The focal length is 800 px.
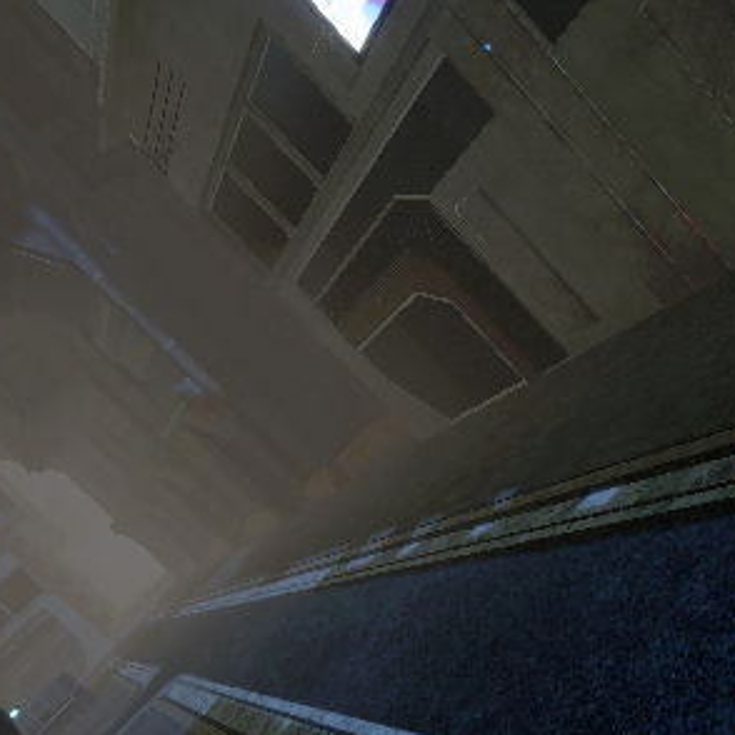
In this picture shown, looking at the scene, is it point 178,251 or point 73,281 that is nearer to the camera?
point 178,251

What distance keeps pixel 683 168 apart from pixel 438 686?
824cm

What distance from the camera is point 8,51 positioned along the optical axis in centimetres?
3065

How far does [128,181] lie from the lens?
1215 inches

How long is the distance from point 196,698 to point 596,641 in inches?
583

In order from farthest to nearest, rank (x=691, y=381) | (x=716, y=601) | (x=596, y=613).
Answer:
(x=691, y=381) → (x=596, y=613) → (x=716, y=601)

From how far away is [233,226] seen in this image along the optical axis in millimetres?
23122

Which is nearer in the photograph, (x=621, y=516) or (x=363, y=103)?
(x=621, y=516)

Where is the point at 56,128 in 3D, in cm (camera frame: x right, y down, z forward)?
(-1056, -821, 3058)

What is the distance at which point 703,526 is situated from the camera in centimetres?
659

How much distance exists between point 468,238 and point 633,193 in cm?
429

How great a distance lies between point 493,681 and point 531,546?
2.41 meters

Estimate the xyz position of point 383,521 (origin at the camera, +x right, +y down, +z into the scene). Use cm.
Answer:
(44, 354, 1820)

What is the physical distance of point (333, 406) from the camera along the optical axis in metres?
30.4

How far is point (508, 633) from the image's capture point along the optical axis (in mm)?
8049

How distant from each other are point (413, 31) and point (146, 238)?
18.3m

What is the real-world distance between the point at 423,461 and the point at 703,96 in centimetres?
1201

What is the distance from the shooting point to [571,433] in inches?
470

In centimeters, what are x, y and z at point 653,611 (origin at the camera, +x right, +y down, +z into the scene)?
(234, 200, 615)

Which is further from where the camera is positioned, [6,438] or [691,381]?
[6,438]

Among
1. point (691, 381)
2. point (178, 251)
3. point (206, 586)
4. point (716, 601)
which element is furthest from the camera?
point (206, 586)

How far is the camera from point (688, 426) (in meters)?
8.51

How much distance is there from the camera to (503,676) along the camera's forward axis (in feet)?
24.2
